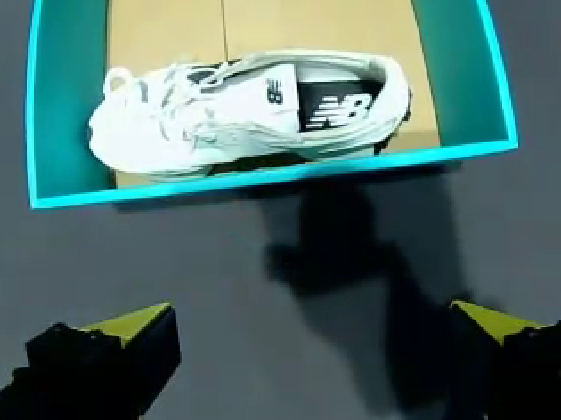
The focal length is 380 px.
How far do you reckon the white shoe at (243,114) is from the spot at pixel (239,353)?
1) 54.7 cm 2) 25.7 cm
2
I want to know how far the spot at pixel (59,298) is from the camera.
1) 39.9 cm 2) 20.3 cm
1
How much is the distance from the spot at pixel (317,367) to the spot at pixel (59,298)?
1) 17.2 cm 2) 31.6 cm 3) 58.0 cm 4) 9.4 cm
2
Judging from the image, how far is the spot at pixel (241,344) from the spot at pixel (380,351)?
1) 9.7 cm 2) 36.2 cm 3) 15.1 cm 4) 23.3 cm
3
